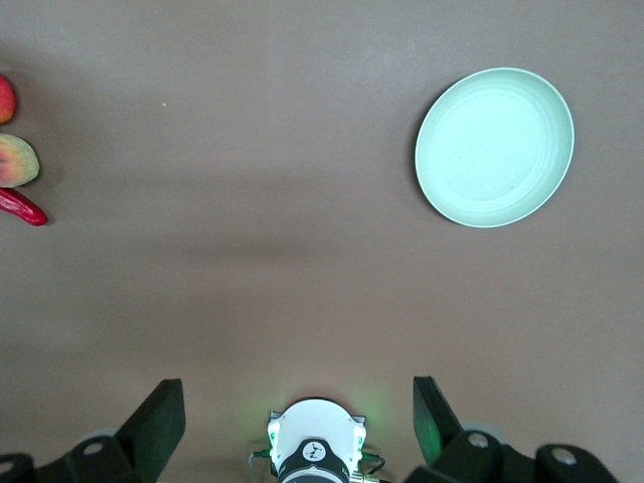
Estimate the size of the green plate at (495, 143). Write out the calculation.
Physical span ≈ 22.0 cm
Edge pixels: (442, 94), (547, 199)
Span in the image = sqrt((547 - 442)^2 + (199 - 94)^2) = 148 px
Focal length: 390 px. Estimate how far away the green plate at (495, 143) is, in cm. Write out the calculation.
Depth = focal length * physical span / span in the image = 390 * 22.0 / 148 = 58.0 cm
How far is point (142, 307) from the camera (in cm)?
68.3
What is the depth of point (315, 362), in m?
0.706
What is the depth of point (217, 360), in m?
0.712
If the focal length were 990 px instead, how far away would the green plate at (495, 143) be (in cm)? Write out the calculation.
Depth = focal length * physical span / span in the image = 990 * 22.0 / 148 = 147.2 cm
